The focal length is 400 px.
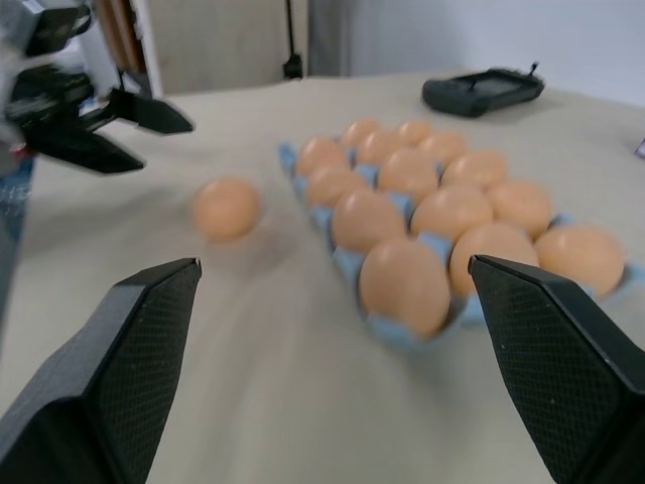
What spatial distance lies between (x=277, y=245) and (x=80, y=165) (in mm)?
153

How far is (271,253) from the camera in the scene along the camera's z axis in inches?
10.66

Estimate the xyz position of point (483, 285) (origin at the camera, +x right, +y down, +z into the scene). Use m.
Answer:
(0.042, 0.011, 0.099)

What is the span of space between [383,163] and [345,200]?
6.1 cm

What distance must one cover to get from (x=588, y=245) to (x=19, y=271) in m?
0.336

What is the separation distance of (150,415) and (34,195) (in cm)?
35.7

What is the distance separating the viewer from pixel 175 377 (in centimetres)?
8.4

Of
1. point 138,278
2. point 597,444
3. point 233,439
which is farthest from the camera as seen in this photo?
point 233,439

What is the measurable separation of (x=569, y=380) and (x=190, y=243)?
25.4cm

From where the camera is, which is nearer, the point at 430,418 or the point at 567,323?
the point at 567,323

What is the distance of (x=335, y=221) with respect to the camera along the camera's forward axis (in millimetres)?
232

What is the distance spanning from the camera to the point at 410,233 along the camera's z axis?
9.75 inches

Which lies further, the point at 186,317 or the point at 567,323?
the point at 186,317

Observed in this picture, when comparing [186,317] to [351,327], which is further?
[351,327]

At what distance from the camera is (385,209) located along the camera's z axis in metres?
0.229

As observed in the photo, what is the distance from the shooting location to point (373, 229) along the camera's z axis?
22.0 centimetres

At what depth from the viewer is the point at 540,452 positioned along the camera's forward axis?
7.2 cm

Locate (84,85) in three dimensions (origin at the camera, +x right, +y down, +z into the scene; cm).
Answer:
(-16.1, -10.8, 27.2)

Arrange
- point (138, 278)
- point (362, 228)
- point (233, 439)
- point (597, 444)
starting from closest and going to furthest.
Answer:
point (597, 444)
point (138, 278)
point (233, 439)
point (362, 228)

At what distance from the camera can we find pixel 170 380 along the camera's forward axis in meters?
0.080

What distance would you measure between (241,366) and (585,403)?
15.6cm

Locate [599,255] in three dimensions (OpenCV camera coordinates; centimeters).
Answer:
(14.0, 0.7, 19.6)

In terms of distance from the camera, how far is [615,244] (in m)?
0.202
